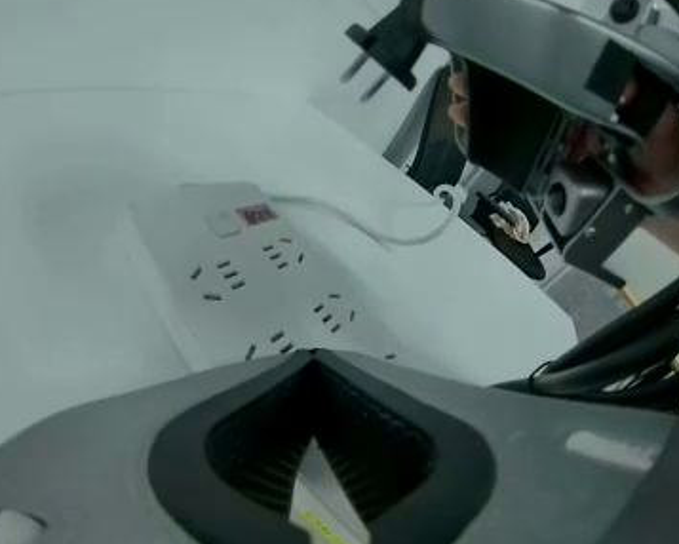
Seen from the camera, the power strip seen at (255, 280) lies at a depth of 0.141 metres.
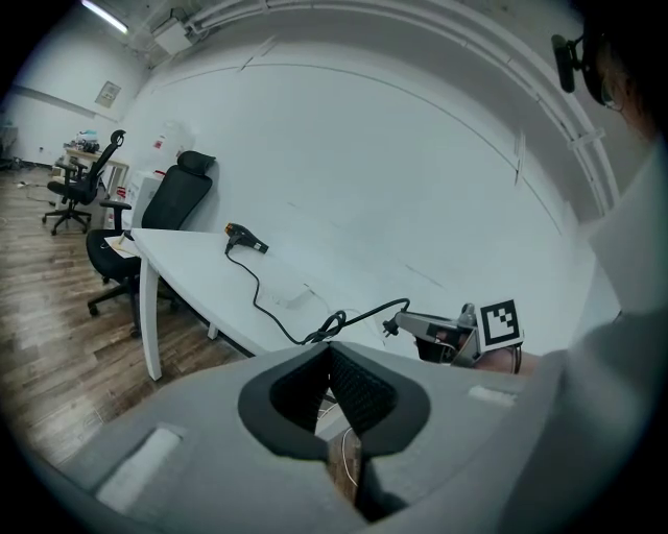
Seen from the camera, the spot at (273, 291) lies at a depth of 0.493 metres.
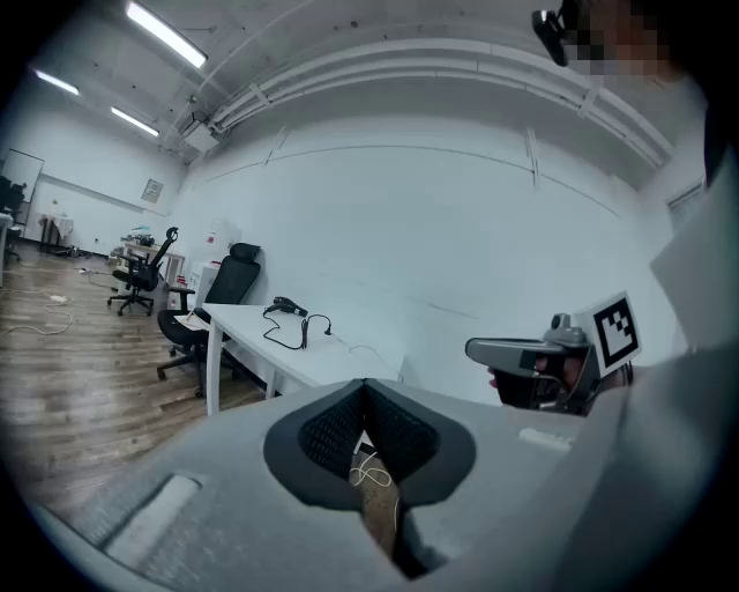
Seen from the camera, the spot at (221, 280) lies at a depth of 1.271 metres.
